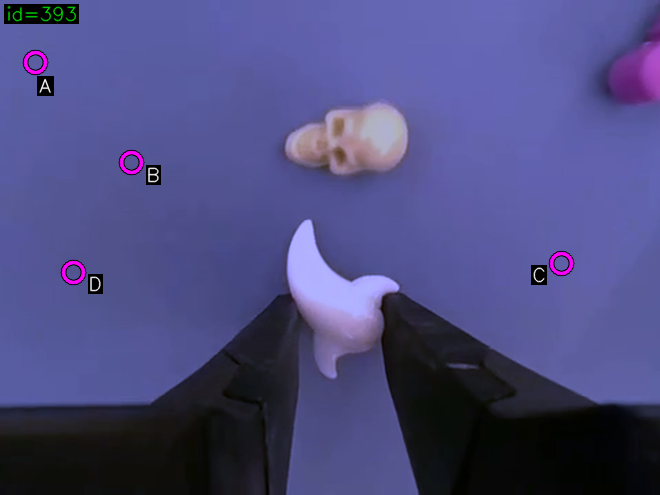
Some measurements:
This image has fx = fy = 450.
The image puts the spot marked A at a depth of 4 inches.
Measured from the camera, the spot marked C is 5 inches away.
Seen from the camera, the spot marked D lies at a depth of 4 inches.
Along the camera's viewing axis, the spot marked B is 4 inches out.
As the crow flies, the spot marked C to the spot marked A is 5 inches.
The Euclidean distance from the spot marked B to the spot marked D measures 1 inch.
